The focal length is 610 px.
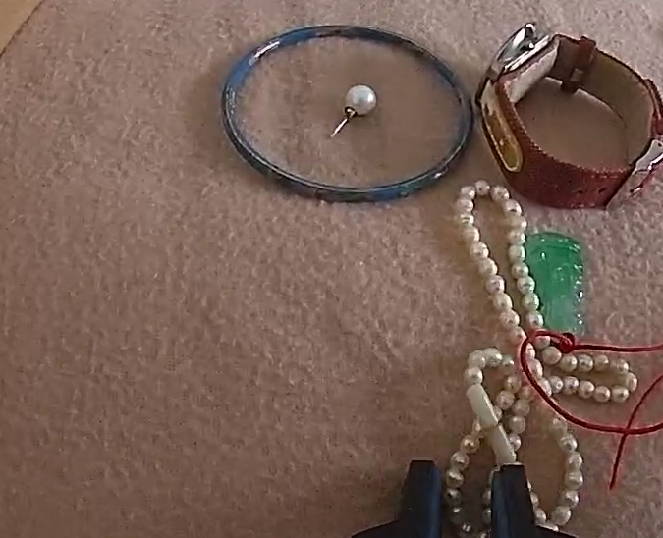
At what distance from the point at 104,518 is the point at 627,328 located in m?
0.13

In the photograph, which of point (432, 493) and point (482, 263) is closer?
point (432, 493)

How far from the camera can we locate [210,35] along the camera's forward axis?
180 mm

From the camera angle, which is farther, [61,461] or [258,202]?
[258,202]

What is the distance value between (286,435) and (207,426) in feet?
0.05

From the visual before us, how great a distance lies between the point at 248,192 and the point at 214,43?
6.0 centimetres

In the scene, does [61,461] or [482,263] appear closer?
[61,461]

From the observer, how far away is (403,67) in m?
0.18

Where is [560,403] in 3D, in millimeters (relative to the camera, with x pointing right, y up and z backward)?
(51, -30, -127)

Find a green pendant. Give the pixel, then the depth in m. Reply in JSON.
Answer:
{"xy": [558, 280], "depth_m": 0.143}

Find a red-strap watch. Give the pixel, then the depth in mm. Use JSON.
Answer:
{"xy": [573, 123], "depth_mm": 173}

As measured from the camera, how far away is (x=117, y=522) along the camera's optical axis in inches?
4.34

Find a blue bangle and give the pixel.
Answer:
(347, 110)

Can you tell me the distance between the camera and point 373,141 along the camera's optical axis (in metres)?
0.16

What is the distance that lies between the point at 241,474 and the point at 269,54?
0.12 m

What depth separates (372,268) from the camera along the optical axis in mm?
142

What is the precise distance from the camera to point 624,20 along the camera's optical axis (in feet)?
0.68

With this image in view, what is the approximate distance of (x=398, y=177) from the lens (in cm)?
15.6

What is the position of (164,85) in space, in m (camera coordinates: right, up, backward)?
(-0.050, 0.053, -0.168)

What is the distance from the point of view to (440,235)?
148 mm

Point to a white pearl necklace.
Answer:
(496,290)
